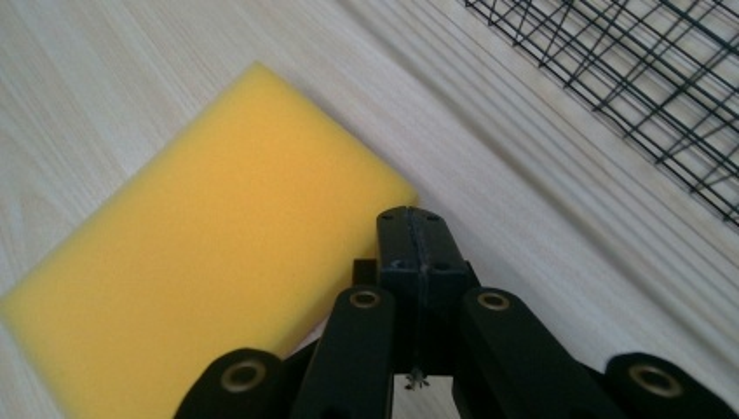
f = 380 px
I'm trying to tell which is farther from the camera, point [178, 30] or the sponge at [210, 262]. point [178, 30]
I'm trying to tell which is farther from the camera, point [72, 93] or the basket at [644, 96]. point [72, 93]
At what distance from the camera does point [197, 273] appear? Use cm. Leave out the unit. 12.1
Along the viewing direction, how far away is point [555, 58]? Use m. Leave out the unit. 0.143
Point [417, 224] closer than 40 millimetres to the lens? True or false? false
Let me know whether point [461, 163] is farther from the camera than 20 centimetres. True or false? false
